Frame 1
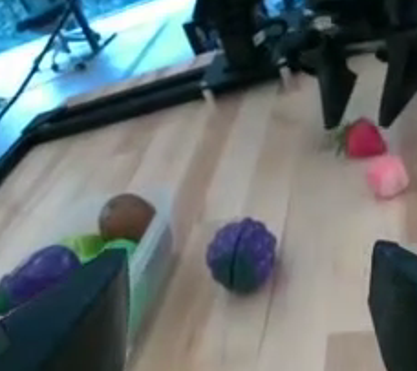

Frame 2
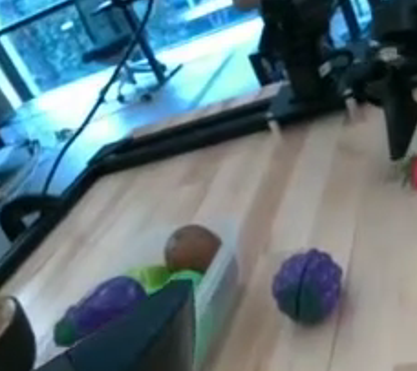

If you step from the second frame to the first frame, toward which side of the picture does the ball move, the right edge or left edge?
left edge
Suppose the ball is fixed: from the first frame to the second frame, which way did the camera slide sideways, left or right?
left
